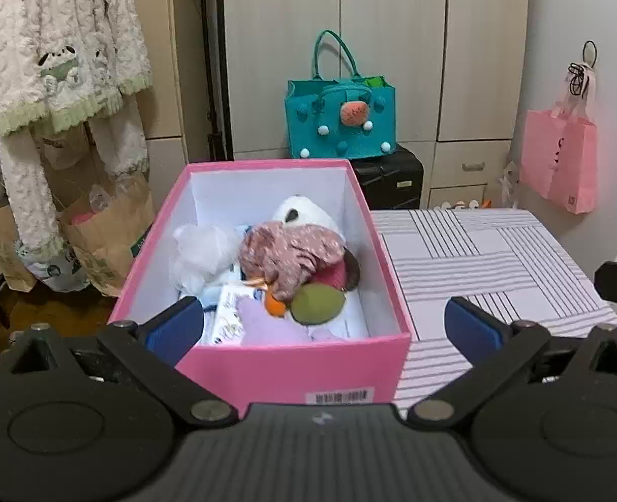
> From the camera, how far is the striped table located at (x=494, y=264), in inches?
17.6 in
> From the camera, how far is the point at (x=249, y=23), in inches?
35.7 in
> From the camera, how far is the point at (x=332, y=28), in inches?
37.3 in
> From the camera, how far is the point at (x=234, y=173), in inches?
17.6 in
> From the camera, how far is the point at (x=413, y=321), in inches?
14.9 in
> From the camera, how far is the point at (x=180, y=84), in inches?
42.7 in
